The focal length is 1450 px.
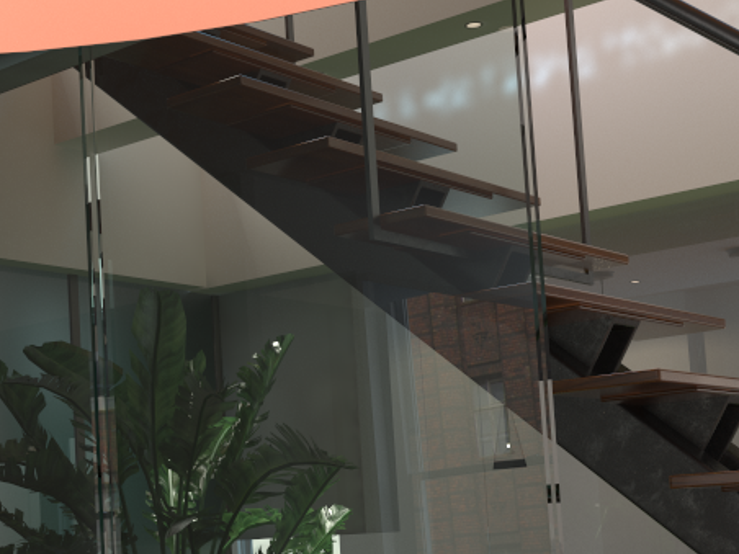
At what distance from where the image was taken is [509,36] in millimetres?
2197

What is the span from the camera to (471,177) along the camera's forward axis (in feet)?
7.25

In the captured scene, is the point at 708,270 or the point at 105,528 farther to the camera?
the point at 708,270

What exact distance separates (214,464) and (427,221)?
57cm

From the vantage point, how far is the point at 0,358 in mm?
2807

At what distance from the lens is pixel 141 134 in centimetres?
263

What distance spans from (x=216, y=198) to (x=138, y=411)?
0.41 metres

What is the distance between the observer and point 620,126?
15.4 feet

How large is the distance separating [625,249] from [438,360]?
8.82ft

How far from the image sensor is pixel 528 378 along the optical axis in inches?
83.2

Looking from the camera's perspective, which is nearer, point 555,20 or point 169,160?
point 169,160

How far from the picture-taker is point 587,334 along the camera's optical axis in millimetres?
2715

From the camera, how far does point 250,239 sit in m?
2.45

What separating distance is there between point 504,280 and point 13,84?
1.20 metres

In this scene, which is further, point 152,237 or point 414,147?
point 152,237

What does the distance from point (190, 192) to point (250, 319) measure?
27 cm

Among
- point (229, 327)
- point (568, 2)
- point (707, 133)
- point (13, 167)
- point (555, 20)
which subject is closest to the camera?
point (229, 327)

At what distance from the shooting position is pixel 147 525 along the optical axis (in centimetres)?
253

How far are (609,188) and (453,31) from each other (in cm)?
251

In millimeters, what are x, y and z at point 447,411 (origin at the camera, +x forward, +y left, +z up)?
(2189, -116, -202)

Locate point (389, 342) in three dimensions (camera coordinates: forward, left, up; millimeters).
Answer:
(2263, -31, -102)

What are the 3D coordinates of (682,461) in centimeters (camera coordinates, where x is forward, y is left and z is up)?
(250, -53, -32)

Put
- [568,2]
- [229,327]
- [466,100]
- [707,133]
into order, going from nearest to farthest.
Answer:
[466,100] < [229,327] < [568,2] < [707,133]
